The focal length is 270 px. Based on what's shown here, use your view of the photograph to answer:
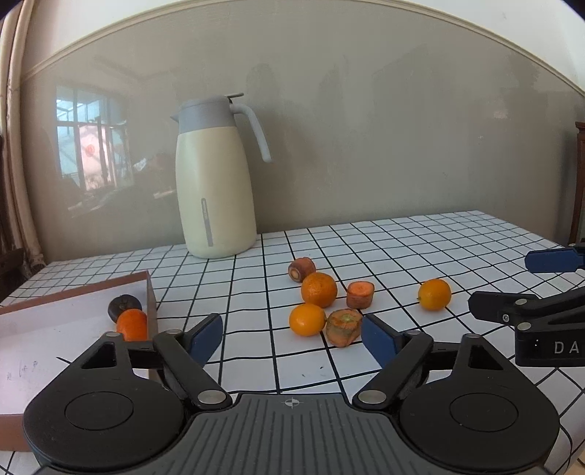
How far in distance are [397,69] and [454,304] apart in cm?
53.8

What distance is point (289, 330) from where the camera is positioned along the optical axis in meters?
0.263

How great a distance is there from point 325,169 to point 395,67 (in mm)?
312

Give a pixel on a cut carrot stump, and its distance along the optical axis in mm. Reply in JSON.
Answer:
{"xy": [344, 327], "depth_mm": 225}

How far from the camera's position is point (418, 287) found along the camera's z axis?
0.313m

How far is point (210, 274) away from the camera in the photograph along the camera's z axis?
40.0 centimetres

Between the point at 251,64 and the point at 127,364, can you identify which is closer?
the point at 127,364

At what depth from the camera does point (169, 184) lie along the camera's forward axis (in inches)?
20.95

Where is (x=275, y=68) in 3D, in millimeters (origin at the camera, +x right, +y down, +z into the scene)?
(-35, -383, 476)

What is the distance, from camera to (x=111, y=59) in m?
0.406

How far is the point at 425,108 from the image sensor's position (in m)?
0.534

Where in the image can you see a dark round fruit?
(124,306)

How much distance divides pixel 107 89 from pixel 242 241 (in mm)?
488

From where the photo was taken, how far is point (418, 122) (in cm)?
54.5

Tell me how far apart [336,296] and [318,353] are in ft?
0.268

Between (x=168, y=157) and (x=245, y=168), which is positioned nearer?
(x=245, y=168)

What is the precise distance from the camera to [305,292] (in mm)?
287

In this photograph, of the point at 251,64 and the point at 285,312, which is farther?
the point at 251,64

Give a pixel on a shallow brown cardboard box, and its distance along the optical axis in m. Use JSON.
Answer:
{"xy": [73, 322], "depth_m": 0.265}

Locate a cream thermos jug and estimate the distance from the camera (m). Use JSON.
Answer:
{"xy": [215, 179], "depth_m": 0.409}

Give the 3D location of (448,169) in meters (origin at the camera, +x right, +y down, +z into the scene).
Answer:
(0.396, -0.213, 0.591)
